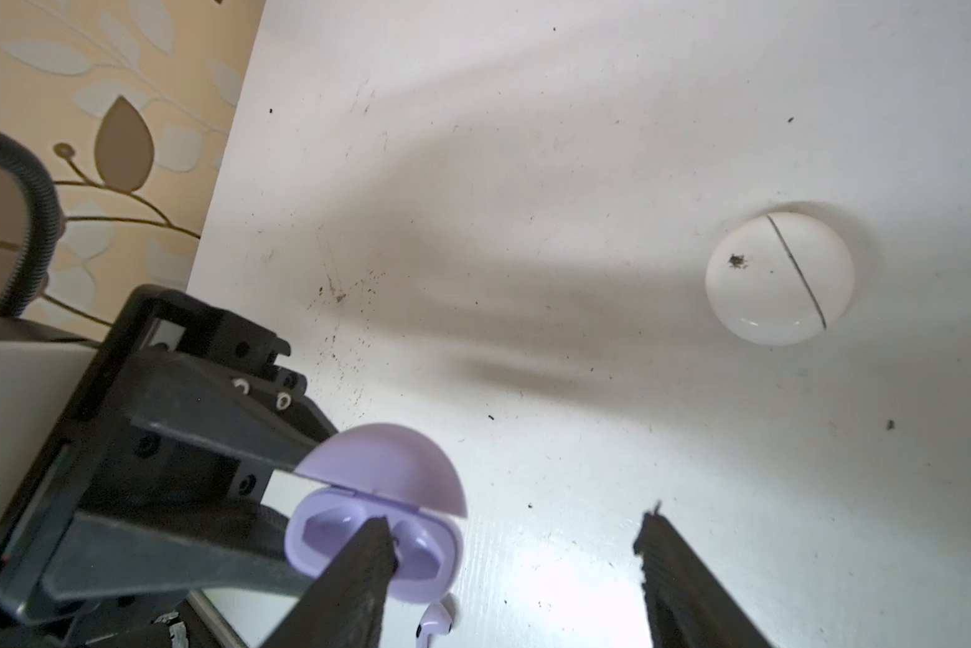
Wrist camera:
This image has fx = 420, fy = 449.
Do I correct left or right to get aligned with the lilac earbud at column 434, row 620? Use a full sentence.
Relative to the end effector, the lilac earbud at column 434, row 620 falls on the left.
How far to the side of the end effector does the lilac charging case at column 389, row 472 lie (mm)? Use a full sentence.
For the fingers to line up with the lilac charging case at column 389, row 472, the hand should shift 31 millimeters left.
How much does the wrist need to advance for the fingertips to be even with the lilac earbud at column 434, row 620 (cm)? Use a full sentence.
The forward offset of the lilac earbud at column 434, row 620 from the gripper's fingertips along the tool axis is 6.8 centimeters.
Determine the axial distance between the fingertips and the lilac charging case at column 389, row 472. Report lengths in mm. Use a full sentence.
Along where the gripper points, the separation between its tips and the lilac charging case at column 389, row 472 is 16 millimeters.
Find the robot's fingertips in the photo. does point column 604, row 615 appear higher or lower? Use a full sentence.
Point column 604, row 615 is lower in the photo.
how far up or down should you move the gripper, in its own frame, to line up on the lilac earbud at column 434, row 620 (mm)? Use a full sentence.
The TCP, moving up or down in the gripper's frame to center on the lilac earbud at column 434, row 620, needs to go 157 millimeters down.
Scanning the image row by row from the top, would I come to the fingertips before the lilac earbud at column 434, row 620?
Yes.
